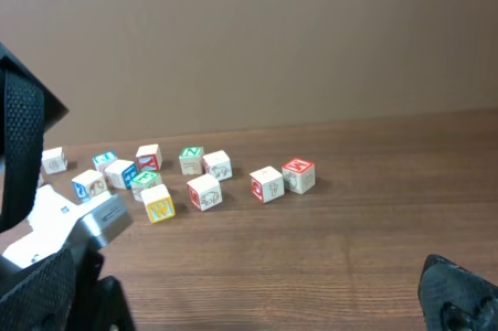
<question>If a spotlight crossed the photo starting at the left edge, would it light the yellow cube at (156, 195) before or after lighting the centre?</question>
<answer>before</answer>
<question>Which side edge, right or left, would the yellow cube at (156, 195) leave the frame through if it took the longest horizontal path out?</question>
<answer>right</answer>
